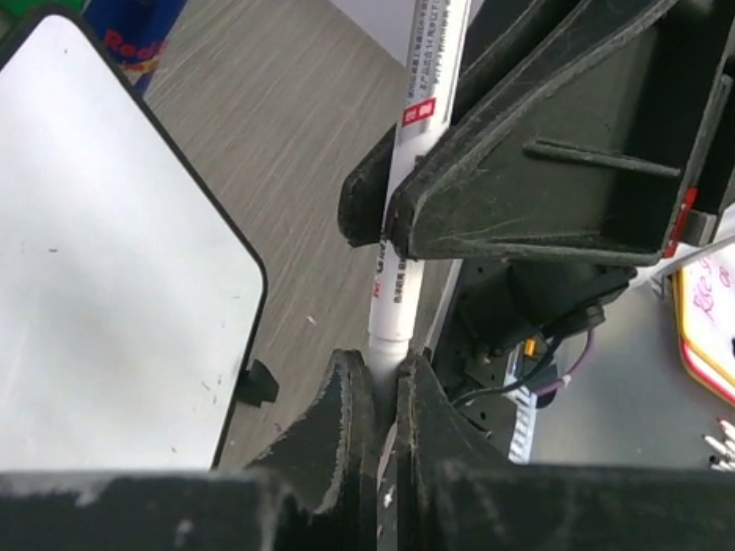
**What distance separates point [310, 347] from the camera?**
44.5 centimeters.

**please estimate depth for the whiteboard @ [52, 258]**
25.8 centimeters.

**Which is nearer in depth, point [635, 405] or point [456, 391]?**
Point [456, 391].

**Does the gap between the lens and point [137, 463] exceed 20 centimeters? Write 1 for yes and 0 for no.**
1

**Which one is more distant from the lens: point [113, 126] or point [731, 328]?**
Point [731, 328].

**If I'm looking through this camera, how far away is point [85, 88]?**
28.7 centimeters.

